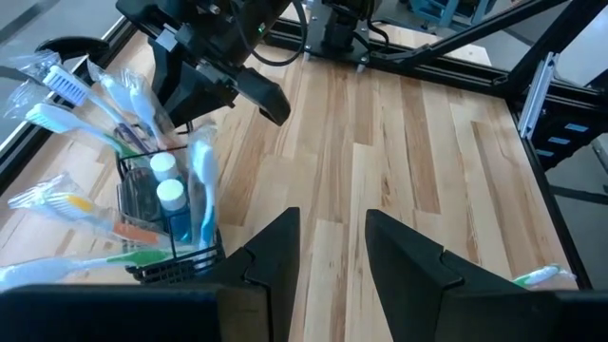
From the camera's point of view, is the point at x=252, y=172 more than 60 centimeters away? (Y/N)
N.
